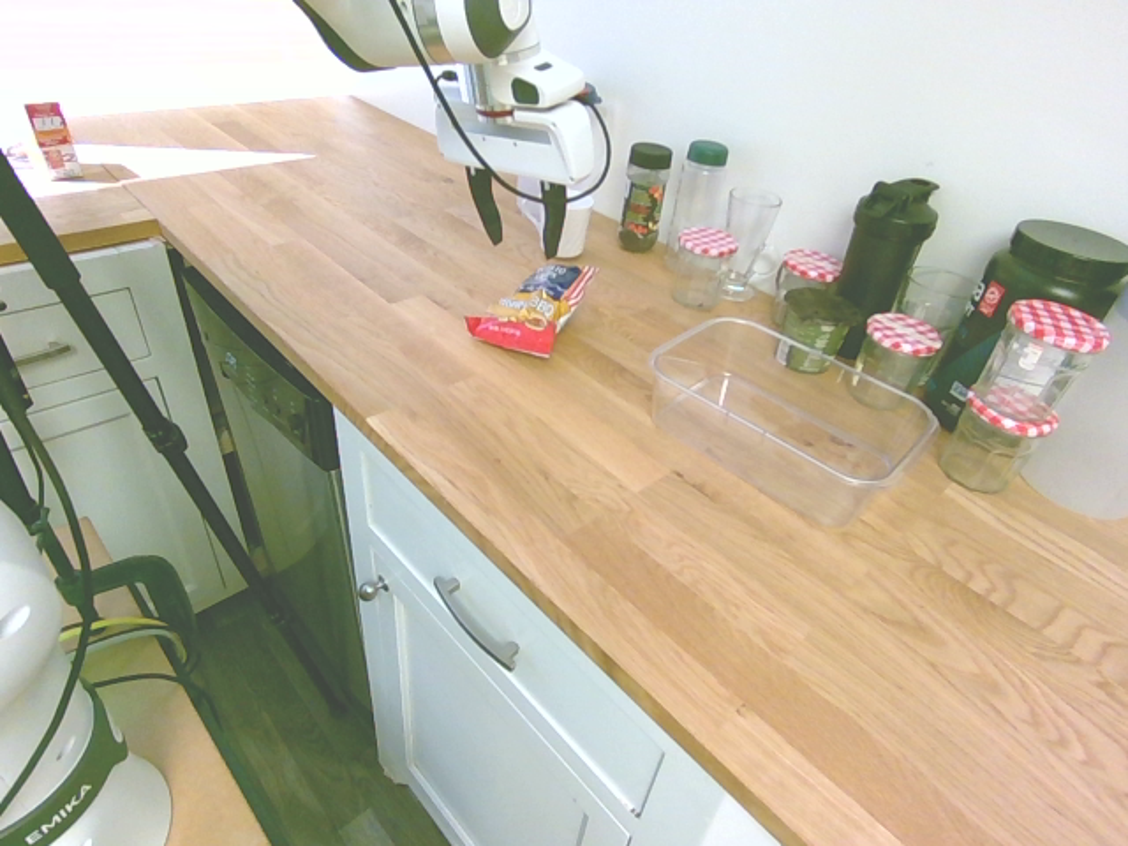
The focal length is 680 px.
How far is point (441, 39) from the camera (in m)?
0.570
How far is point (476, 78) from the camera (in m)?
0.670
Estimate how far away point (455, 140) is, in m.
0.769
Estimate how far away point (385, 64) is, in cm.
61.3
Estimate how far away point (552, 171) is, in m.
0.709
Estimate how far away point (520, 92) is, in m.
0.660
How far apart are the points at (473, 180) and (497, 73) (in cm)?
15.6
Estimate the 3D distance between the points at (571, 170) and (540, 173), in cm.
4.5
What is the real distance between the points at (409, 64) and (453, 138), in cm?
16.1
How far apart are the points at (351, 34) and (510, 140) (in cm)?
19.0
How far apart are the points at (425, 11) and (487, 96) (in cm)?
12.8
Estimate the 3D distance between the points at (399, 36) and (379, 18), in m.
0.019
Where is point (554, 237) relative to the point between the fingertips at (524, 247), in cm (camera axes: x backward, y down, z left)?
4.4, -0.1, -3.7
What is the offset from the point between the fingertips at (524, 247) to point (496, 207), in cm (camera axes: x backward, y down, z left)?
0.5, -4.8, 3.4
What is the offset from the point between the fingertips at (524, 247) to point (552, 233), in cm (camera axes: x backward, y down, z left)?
5.0, -0.3, -3.5
